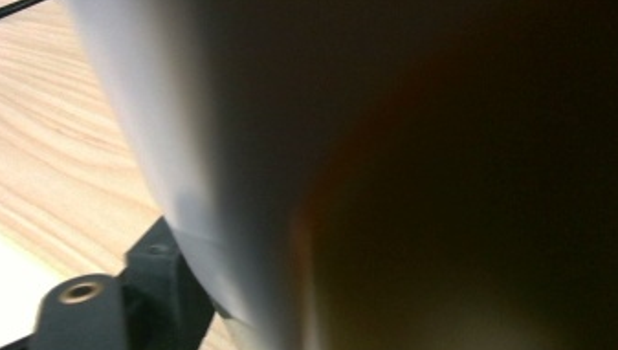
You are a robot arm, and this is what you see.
What's the camera depth reading for the spot at pixel (0, 187)? Tell me briefly.
=> Roughly 0.184 m from the viewpoint.
Find the depth of the spot at pixel (66, 66). Tell me briefly.
=> Close to 0.255 m.
What's the distance between the spot at pixel (0, 187) and the spot at pixel (6, 0)? Tell me briefly.
=> Around 0.234 m, point to point.
